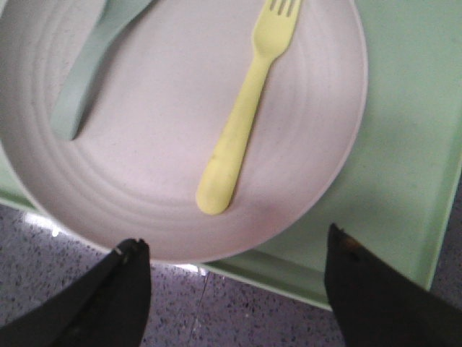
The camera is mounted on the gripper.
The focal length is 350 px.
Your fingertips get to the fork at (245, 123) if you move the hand 0.01 metres to the right, 0.01 metres up and 0.13 metres forward.
